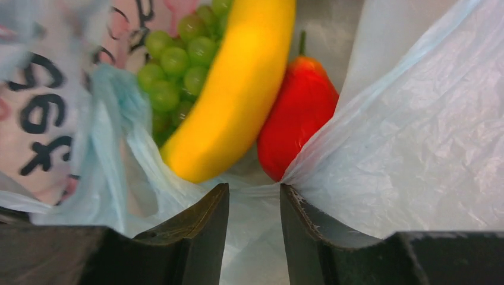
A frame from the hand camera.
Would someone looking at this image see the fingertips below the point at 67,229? No.
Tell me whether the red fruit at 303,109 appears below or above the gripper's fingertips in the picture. In the picture, the red fruit at 303,109 is above the gripper's fingertips.
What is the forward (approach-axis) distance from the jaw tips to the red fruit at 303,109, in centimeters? 2 centimeters.
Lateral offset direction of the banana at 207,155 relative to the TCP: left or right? Left.
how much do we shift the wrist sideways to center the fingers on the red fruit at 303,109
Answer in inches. Right by 1 inch.
